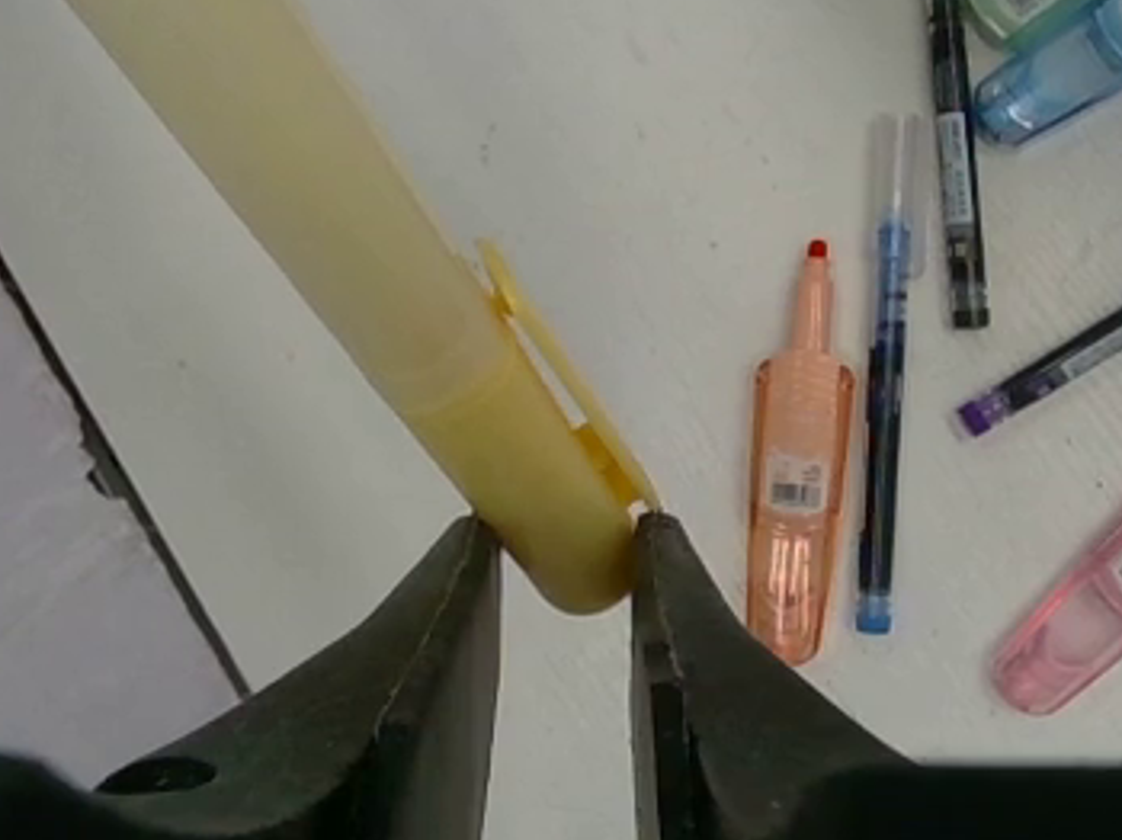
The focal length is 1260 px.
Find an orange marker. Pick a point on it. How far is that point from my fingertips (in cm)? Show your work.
Where the fingertips would meet: pixel (566, 543), depth ~ 14.9 cm
Orange marker: pixel (799, 386), depth ~ 34.1 cm
Forward = object depth - fingertip depth = 34.1 - 14.9 = 19.2 cm
Right of the fingertips ~ 5.5 cm
Down from the fingertips ~ -2.1 cm
Distance = sqrt(forward**2 + right**2 + down**2) = sqrt(19.2**2 + 5.5**2 + (-2.1)**2) = 20.1 cm
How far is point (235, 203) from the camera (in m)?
0.11
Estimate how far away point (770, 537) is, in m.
0.34
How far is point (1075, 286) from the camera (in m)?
0.34
